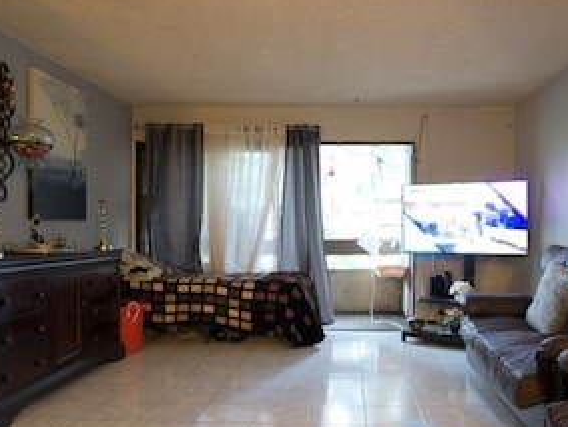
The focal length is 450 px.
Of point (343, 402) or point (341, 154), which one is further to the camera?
point (341, 154)

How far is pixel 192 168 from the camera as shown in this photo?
498cm

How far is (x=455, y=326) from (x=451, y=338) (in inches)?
4.5

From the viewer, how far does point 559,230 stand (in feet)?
11.8

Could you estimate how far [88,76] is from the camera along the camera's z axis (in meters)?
4.28

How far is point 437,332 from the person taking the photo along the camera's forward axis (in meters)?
3.86

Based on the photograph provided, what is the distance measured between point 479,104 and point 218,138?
2.82 meters

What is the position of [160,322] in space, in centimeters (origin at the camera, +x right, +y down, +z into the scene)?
(-108, 102, 422)

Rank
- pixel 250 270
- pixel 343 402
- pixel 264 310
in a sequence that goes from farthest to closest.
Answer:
pixel 250 270
pixel 264 310
pixel 343 402

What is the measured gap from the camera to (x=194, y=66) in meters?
3.84

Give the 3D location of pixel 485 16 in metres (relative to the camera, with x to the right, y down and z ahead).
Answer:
(1.26, -1.19, 2.69)

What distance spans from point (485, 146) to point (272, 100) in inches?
91.6

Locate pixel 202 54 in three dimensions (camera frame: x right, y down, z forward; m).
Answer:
(-0.57, -1.17, 3.56)

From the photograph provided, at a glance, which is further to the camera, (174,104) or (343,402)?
(174,104)

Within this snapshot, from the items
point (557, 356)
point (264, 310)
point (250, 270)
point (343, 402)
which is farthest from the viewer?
point (250, 270)

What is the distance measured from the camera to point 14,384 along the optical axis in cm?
263

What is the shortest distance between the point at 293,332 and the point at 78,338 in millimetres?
1675

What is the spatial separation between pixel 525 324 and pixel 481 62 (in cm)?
204

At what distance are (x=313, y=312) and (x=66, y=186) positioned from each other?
232 cm

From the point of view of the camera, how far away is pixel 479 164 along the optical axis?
465 cm

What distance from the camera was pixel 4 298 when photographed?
8.52 ft

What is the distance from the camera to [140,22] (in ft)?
10.0

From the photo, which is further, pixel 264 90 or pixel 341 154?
pixel 341 154
